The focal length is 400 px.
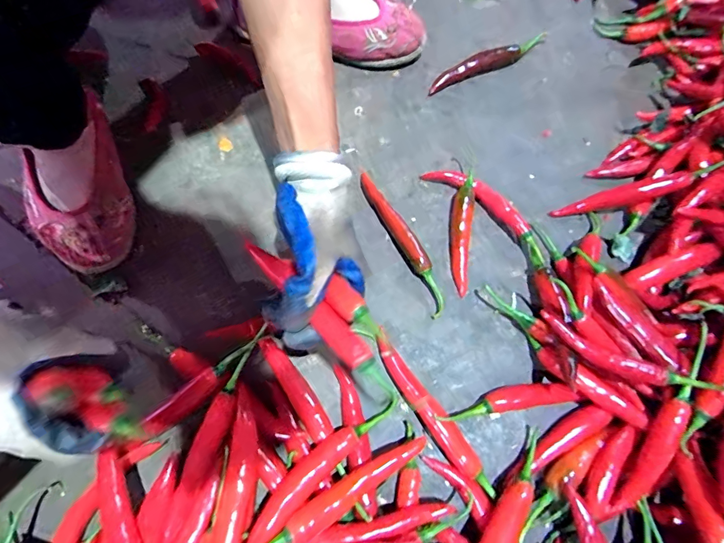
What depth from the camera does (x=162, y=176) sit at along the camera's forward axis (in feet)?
1.422

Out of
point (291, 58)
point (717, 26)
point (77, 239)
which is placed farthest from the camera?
point (717, 26)

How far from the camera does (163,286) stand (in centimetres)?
40.1

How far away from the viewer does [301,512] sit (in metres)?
0.319

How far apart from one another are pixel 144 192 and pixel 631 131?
1.750 feet

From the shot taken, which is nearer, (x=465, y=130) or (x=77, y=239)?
(x=77, y=239)

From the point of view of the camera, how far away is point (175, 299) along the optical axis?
1.305ft

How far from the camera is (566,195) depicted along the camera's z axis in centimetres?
43.1

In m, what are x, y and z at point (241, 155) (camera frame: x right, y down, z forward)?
(-0.133, -0.128, 0.443)

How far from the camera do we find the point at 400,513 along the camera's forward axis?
0.317 metres

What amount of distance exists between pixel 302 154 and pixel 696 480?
1.247 feet

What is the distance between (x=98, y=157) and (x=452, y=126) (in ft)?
1.219

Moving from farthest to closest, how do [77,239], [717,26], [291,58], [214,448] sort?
[717,26] → [77,239] → [214,448] → [291,58]

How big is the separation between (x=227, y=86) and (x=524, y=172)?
35.9 centimetres

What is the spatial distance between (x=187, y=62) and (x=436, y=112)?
30.2 centimetres

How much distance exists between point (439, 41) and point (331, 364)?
408mm

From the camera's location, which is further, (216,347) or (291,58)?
(216,347)

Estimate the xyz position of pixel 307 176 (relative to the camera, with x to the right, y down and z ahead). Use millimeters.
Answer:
(-41, -71, 300)

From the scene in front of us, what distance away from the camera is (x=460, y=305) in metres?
0.394

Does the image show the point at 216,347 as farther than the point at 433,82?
No

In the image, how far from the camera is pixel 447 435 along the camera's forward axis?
1.111 feet

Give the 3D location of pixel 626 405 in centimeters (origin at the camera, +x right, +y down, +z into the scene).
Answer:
(21.8, 11.1, 33.3)

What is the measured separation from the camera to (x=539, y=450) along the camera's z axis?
346mm
